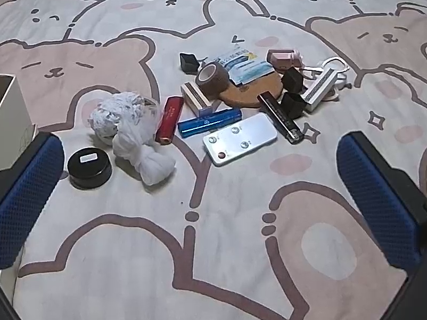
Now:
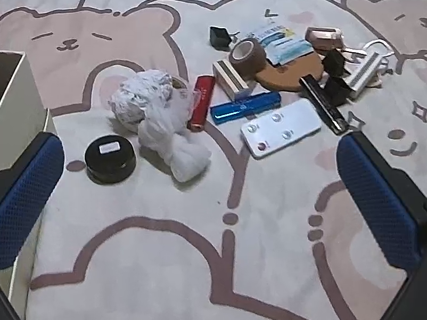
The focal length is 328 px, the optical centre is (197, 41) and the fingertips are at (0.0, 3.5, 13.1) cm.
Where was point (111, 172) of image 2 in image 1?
[89, 179]
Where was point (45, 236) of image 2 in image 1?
[32, 232]
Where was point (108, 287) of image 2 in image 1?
[85, 275]
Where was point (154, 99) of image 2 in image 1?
[125, 116]
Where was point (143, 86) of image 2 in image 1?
[117, 105]
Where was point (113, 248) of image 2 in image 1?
[90, 241]
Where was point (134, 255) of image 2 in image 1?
[108, 248]
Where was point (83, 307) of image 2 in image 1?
[63, 292]
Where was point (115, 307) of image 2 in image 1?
[90, 292]
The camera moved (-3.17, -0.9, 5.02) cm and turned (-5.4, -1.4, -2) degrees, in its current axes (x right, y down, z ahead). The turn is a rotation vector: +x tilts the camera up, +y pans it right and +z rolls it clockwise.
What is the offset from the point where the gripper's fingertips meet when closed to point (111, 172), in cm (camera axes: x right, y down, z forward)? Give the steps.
In image 1: (89, 179)
Lens distortion: too large to triangulate
Estimated depth ≈ 27.4 cm
Right of the camera ≈ -7.9 cm
Down from the camera ≈ 12.0 cm
From the fingertips = (right, down, depth) - fingertips = (-7.9, 12.0, 27.4) - (0.0, 3.5, 13.1) = (-7.9, 8.5, 14.3) cm
Is that point where the fingertips would close? no
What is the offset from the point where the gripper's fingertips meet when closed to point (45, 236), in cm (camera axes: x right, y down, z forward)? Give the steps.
In image 1: (32, 232)
Lens distortion: too large to triangulate
Estimated depth ≈ 22.3 cm
Right of the camera ≈ -13.1 cm
Down from the camera ≈ 16.8 cm
From the fingertips = (right, down, depth) - fingertips = (-13.1, 16.8, 22.3) - (0.0, 3.5, 13.1) = (-13.1, 13.3, 9.2) cm
Is that point where the fingertips would close? no
